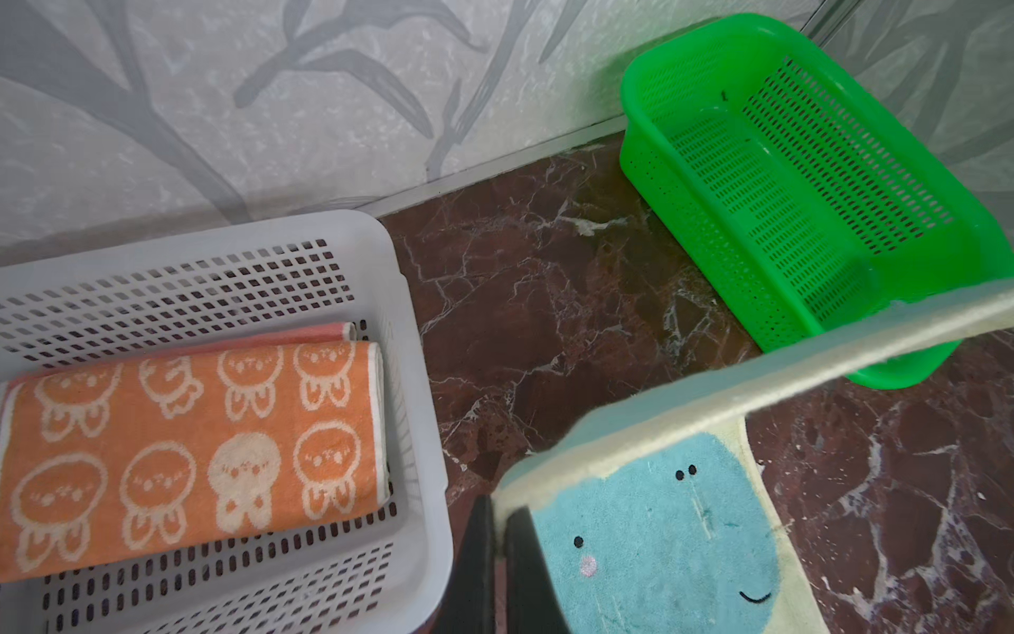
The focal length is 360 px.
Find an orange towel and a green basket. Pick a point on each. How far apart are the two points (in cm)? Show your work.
Orange towel: pixel (160, 454), depth ≈ 26.9 cm
Green basket: pixel (818, 214), depth ≈ 45.1 cm
Gap in the image plane ≈ 69.3 cm
Depth gap = 45.1 - 26.9 = 18.2 cm
Straight-line distance = √(gap in the image plane² + depth gap²) = √(69.3² + 18.2²) = 71.7 cm
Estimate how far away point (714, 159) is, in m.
0.47
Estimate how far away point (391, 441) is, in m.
0.32
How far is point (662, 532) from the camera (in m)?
0.32
